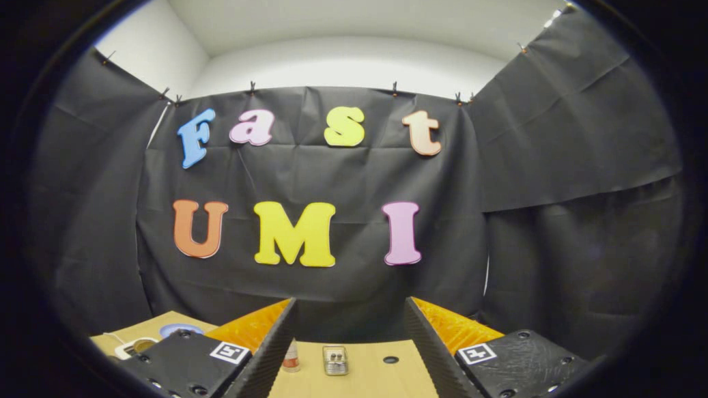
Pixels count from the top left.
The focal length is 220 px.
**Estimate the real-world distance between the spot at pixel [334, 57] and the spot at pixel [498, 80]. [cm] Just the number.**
106.4

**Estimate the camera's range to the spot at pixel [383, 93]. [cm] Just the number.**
111.9

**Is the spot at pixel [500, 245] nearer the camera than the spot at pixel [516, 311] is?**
nope

